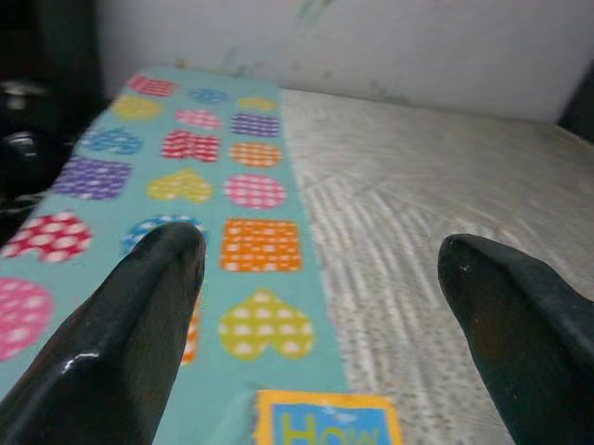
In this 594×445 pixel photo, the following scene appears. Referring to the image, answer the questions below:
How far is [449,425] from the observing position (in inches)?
16.85

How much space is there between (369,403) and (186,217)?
0.414 meters

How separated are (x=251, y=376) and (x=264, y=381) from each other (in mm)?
16

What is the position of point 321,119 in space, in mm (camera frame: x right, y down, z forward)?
(53, -309, 1132)

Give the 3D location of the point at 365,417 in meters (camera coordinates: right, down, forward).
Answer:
(0.066, 0.212, 0.406)

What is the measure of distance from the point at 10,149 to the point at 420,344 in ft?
3.756

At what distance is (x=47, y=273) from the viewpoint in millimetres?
493

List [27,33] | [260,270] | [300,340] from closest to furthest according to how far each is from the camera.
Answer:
[300,340] → [260,270] → [27,33]

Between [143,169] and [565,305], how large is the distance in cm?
77.3

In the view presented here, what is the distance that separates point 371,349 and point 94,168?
23.46 inches

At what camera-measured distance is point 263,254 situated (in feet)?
1.984

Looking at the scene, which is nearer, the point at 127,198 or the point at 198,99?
the point at 127,198

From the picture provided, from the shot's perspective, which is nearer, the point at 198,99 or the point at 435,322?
the point at 435,322

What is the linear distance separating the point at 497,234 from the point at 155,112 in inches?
33.10

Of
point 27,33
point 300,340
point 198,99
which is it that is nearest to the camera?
point 300,340

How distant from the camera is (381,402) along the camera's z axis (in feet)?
1.389

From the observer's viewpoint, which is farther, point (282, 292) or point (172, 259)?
point (282, 292)

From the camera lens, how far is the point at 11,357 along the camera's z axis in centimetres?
39.5

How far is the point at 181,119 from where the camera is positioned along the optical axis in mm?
937

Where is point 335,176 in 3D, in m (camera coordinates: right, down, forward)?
(0.072, -0.103, 0.861)

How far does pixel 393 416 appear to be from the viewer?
412mm

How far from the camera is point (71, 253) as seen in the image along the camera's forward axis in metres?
0.530

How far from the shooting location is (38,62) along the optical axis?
886mm
